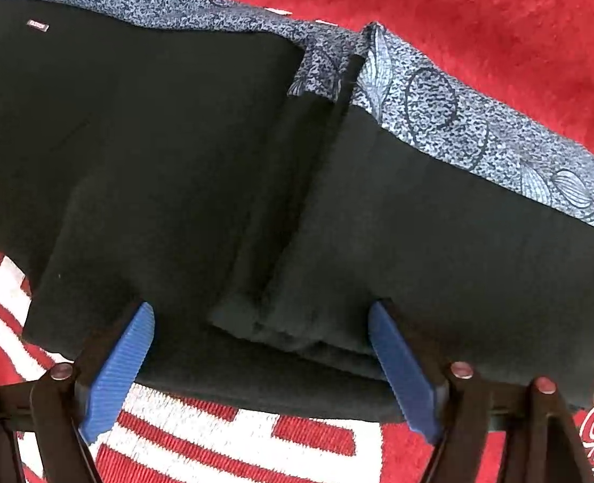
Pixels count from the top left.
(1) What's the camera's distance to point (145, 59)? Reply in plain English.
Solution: The image puts point (145, 59) at a depth of 0.149 m.
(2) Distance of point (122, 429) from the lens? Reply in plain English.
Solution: The image puts point (122, 429) at a depth of 0.117 m.
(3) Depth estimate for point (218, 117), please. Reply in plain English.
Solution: The distance from the camera to point (218, 117) is 0.136 m.
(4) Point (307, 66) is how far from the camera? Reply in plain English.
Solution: Point (307, 66) has a depth from the camera of 0.135 m.
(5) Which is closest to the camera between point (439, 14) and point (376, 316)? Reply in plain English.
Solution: Depth-wise, of point (439, 14) and point (376, 316), the nearer is point (376, 316).
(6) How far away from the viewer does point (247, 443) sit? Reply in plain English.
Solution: The scene depth at point (247, 443) is 0.124 m.
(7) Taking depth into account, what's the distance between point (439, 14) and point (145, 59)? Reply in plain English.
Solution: As the crow flies, point (439, 14) to point (145, 59) is 0.197 m.
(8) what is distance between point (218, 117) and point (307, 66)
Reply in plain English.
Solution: Going straight from point (218, 117) to point (307, 66) covers 0.047 m.
